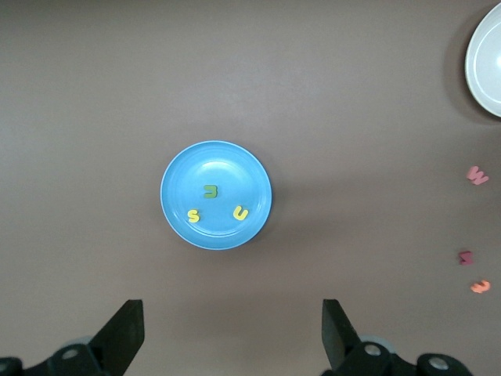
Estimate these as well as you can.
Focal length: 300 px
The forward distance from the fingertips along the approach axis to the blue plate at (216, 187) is 392 millimetres.
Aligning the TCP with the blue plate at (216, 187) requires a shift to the left.
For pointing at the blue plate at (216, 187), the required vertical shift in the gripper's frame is up.
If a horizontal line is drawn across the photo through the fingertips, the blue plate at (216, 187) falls above it.
